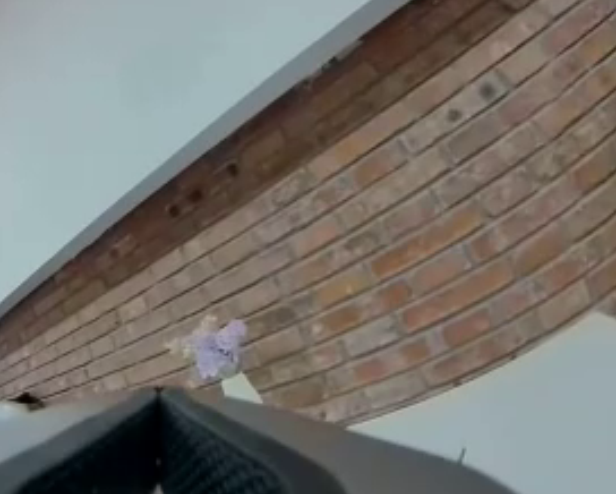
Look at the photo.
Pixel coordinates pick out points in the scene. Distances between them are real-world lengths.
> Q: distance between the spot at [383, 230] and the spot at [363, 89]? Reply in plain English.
The segment joining the spot at [383, 230] and the spot at [363, 89] has a length of 29.9 centimeters.
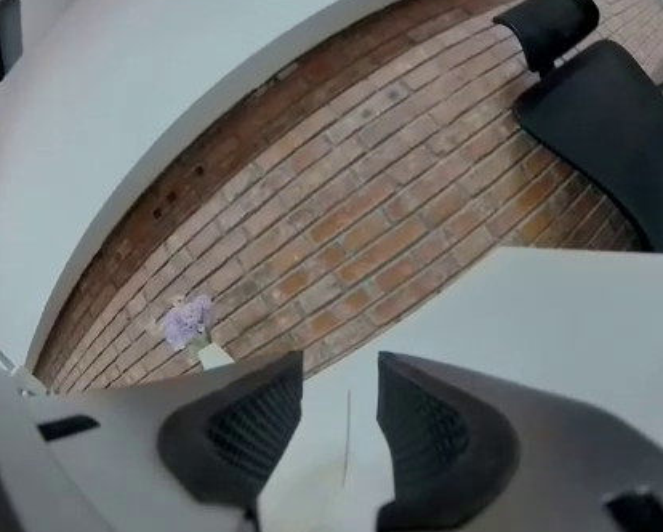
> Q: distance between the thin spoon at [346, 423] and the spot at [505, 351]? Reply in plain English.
The segment joining the thin spoon at [346, 423] and the spot at [505, 351] has a length of 25.3 centimeters.
